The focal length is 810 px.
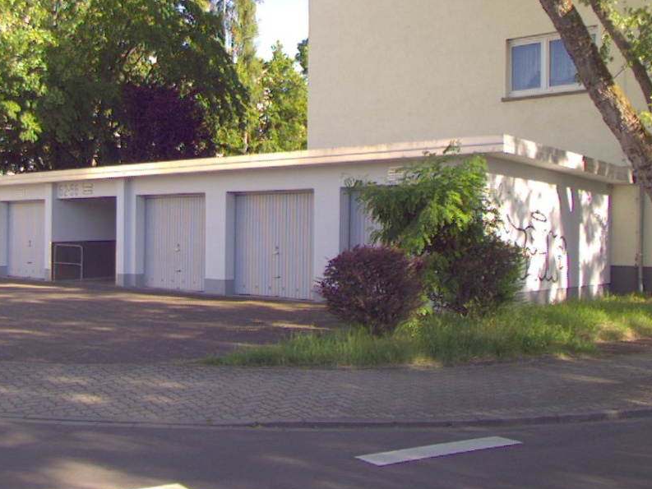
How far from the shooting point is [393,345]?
9456 mm

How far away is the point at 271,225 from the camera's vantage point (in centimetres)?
1672

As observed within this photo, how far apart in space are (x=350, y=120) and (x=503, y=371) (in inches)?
555

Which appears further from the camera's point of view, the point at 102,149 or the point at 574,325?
the point at 102,149

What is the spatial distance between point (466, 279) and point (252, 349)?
3801 mm

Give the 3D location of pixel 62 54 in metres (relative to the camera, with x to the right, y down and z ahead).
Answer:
(-9.07, -6.31, 26.84)

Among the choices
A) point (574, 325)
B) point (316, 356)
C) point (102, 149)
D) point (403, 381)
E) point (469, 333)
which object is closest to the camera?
point (403, 381)

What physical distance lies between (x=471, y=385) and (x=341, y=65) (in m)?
15.6

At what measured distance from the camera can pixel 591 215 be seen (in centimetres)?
1809

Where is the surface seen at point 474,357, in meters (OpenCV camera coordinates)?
(1.66, 1.25, 9.72)

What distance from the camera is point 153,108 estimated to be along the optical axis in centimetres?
2764

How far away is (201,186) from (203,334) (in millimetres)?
7560

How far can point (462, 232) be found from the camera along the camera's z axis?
1183cm

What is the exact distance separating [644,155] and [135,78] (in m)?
22.0

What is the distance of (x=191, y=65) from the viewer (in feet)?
105

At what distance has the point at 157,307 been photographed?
13.6 meters

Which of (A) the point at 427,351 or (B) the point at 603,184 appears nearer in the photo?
(A) the point at 427,351

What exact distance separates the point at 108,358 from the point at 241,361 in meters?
1.43

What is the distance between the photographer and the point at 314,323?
10.3 m

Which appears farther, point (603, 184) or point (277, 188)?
point (603, 184)

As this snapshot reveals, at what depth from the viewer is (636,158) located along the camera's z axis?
15.6 m

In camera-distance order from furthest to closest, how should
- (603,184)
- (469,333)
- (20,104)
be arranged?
(20,104), (603,184), (469,333)

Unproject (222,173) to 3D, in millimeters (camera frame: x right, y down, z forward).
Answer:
(-2236, -1446, 17131)
